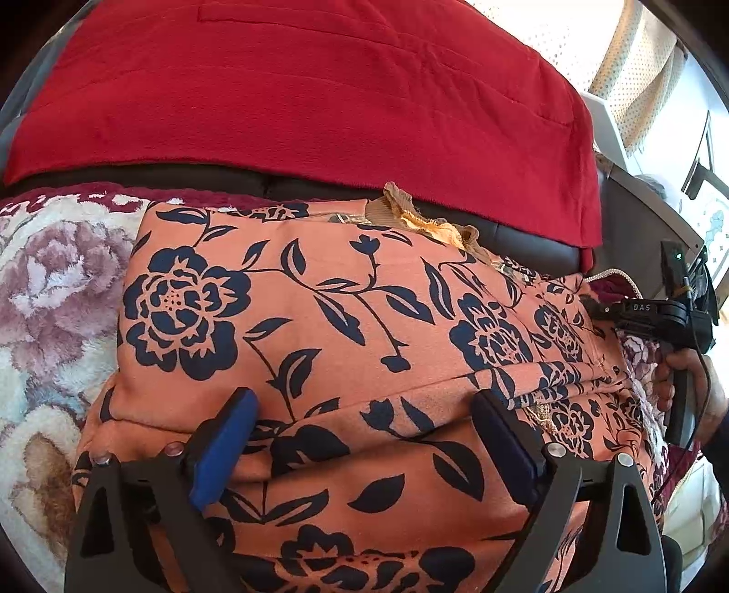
If I'm looking through this camera, how far away is the orange garment seen at <318, 297>?

about 141 millimeters

At what distance from the camera does the red cloth seen at <296, 91> appear?

about 251 millimeters

What's the depth to the point at <147, 423>?

about 83 millimeters

Find the distance between the point at <312, 84> and the camera.

about 253 millimeters

Find the depth of the point at <540, 167>.

about 364 millimeters

Need depth of the point at <235, 431> from the camera.

about 83 millimeters

In this picture, how far from the camera is the point at <239, 304>?

about 131 millimeters

